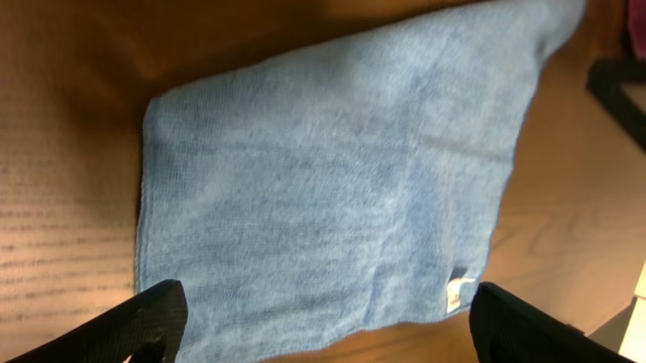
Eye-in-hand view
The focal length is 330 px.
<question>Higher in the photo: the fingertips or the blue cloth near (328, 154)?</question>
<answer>the blue cloth near (328, 154)</answer>
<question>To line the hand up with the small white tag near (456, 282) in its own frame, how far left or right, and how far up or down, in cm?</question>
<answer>right by 12.1 cm; down by 14.3 cm</answer>
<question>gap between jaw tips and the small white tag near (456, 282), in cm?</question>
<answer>24.5 cm</answer>
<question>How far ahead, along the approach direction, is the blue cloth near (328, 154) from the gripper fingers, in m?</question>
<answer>0.106 m</answer>
